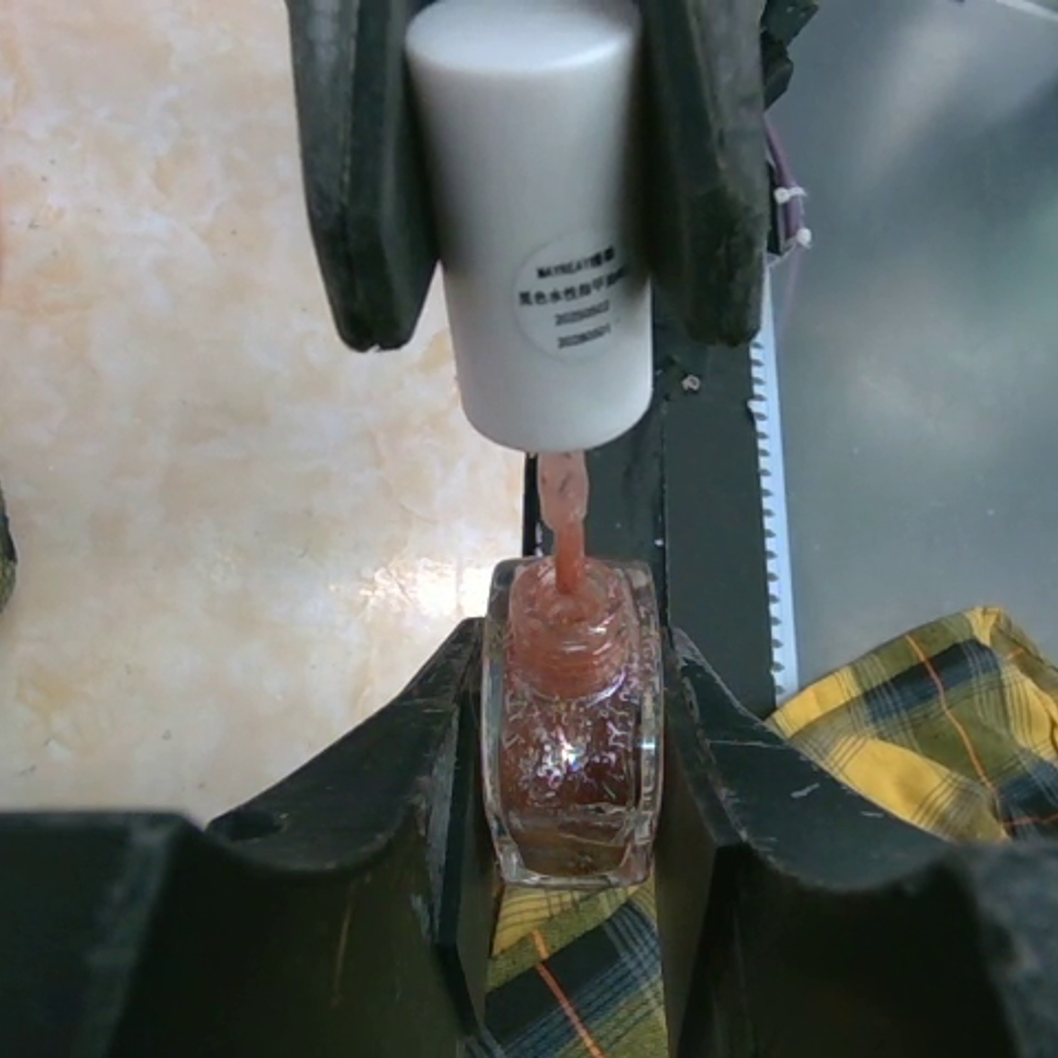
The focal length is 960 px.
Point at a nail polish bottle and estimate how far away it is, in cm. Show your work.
Position in the image: (571, 640)
Edge pixels: (570, 591), (570, 887)
Size in pixels = 887 - 591 = 296 px
Physical size ≈ 3.5 cm
Distance from the camera = focal length * physical size / size in pixels = 960 * 3.5 / 296 = 11.4 cm
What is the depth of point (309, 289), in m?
0.43
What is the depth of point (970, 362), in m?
0.56
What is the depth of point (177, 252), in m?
0.42
